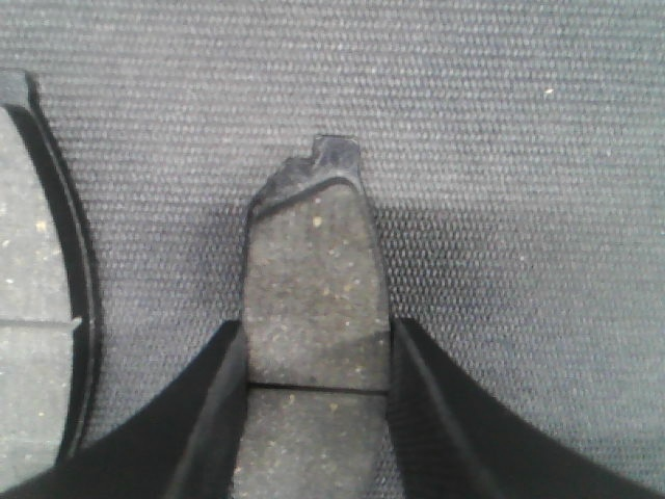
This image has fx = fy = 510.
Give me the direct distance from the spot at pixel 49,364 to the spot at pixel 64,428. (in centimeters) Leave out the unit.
1.9
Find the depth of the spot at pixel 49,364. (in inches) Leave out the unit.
5.2
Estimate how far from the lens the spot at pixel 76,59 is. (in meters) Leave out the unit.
0.132
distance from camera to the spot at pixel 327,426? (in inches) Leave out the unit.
4.6
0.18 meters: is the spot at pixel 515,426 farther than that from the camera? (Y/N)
N
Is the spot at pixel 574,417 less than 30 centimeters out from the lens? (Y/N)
Y
